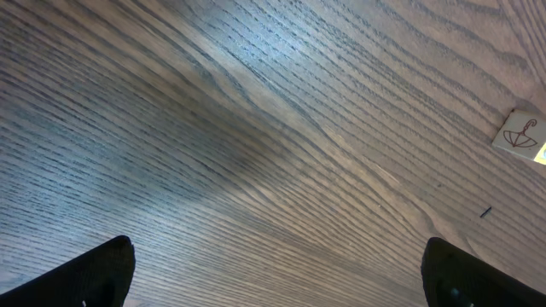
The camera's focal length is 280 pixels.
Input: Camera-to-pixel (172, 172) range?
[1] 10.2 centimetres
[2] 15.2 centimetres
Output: [2] 15.2 centimetres
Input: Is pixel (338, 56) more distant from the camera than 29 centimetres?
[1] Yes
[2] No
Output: [2] No
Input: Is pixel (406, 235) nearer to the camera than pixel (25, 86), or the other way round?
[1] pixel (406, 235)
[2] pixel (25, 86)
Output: [2] pixel (25, 86)
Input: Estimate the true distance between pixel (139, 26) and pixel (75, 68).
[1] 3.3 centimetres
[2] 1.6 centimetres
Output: [1] 3.3 centimetres
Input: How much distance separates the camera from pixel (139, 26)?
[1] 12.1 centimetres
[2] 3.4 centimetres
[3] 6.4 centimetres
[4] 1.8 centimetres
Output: [1] 12.1 centimetres
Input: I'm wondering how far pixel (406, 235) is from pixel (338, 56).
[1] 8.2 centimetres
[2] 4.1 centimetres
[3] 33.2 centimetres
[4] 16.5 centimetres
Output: [4] 16.5 centimetres
